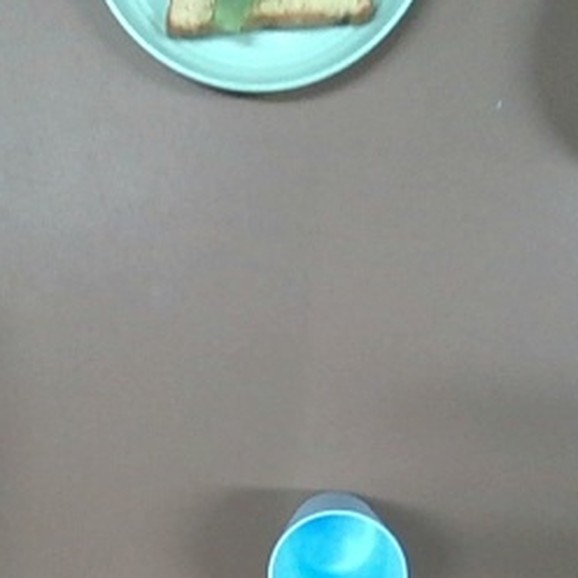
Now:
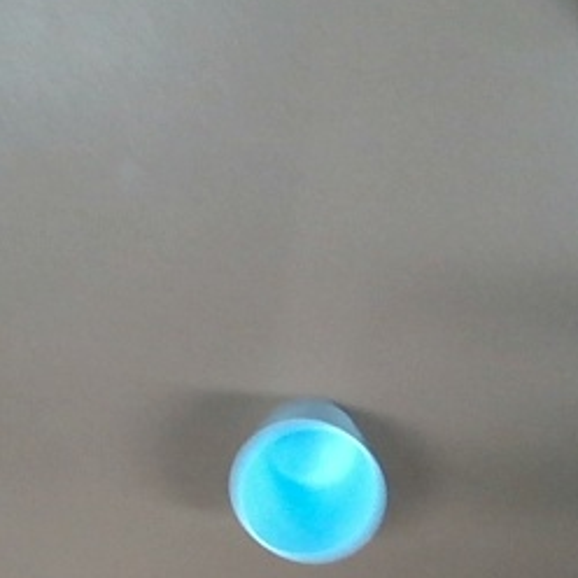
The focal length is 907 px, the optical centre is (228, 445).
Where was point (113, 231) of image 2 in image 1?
[145, 345]
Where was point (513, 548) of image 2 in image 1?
out of view
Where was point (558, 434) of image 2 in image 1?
[564, 516]
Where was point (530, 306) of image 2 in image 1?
[530, 398]
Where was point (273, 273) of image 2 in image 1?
[293, 377]
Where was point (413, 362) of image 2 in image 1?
[426, 454]
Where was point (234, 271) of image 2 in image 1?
[257, 377]
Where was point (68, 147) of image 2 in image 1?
[104, 271]
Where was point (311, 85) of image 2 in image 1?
[321, 210]
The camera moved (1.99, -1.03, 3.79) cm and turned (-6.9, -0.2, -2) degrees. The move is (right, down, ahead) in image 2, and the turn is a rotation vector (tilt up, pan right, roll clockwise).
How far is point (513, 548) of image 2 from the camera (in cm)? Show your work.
Same point in image 1: out of view, so can't triangulate
Estimated depth ≈ 56.2 cm
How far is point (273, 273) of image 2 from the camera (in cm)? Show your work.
Same point in image 1: (293, 377)
Lens distortion: small
With the camera's turn undone = (293, 377) rotated by (6.9, 0.2, 2) degrees = (302, 268)
Disparity in x = 302 − 273 = 29 px
Pixels from centre = 302 − 228 = 74 px
Depth = (focal length × move right − pixels from centre × move ahead) ÷ disparity = (907 × 1.99 − 74 × 3.79) ÷ 29 = (1804.93 − 280.46) ÷ 29 = 1524.47 ÷ 29 = 52.6 cm
